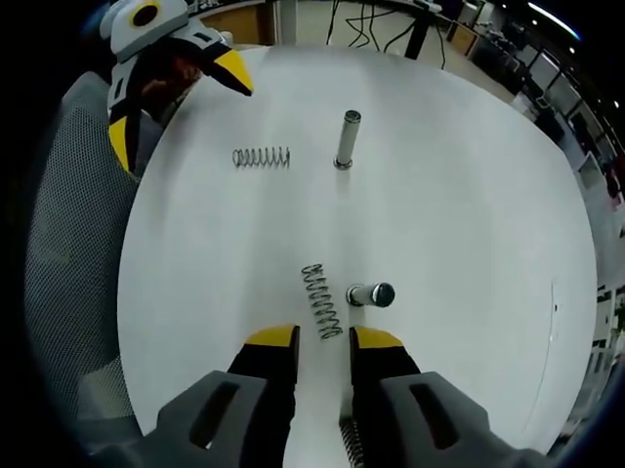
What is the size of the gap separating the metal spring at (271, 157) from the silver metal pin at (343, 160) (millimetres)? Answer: 40
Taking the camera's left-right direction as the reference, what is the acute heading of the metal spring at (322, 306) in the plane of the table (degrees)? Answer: 74
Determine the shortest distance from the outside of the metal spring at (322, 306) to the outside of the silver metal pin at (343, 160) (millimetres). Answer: 86
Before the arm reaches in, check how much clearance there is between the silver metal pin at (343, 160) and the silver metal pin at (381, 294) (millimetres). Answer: 100
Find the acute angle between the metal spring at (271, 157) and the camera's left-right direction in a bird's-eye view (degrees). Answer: 4
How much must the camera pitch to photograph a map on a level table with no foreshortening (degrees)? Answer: 18
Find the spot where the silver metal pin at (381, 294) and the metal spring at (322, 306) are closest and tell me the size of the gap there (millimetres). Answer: 10
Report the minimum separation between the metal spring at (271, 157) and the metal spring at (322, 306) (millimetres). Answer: 90
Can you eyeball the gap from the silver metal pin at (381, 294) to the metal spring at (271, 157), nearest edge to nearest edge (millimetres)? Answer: 115
